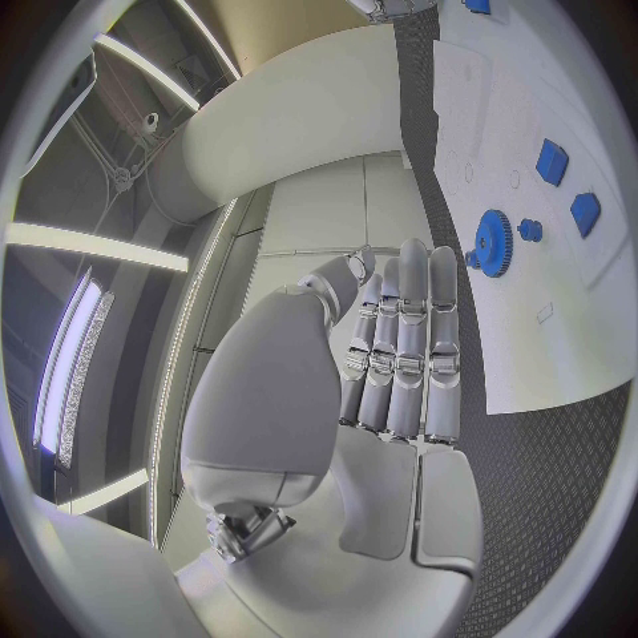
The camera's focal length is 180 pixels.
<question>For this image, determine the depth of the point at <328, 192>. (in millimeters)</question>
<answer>1319 mm</answer>
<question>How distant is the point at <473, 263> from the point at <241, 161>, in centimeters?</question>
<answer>155.2 cm</answer>
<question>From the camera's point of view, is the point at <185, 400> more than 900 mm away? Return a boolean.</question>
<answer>true</answer>
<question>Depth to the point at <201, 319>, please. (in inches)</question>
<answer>60.1 in</answer>
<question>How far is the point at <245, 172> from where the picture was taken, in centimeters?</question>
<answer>120.9 cm</answer>
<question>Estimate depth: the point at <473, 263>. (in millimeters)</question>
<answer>172 mm</answer>
